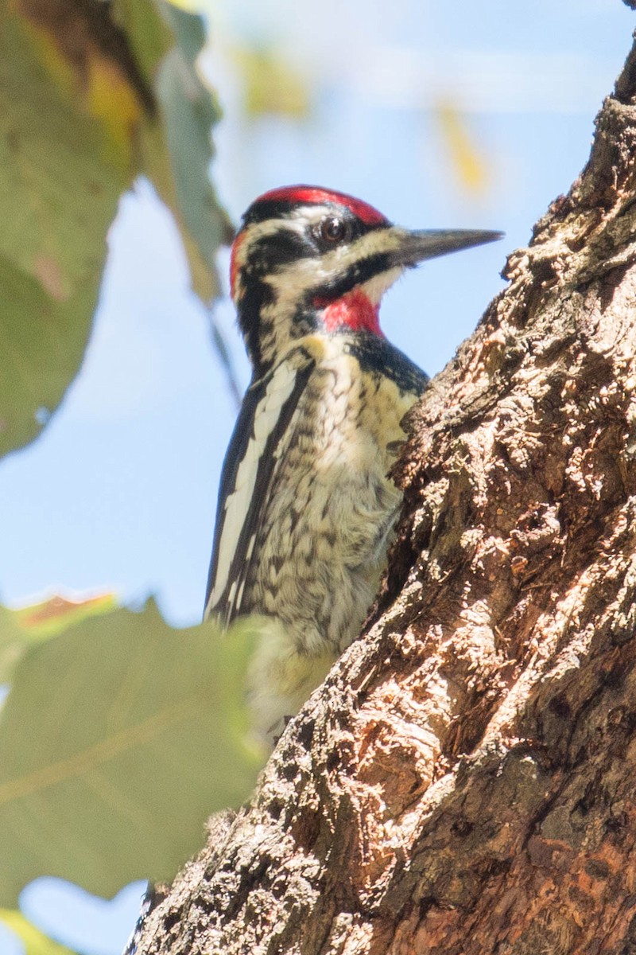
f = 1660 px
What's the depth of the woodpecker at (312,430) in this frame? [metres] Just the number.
0.341
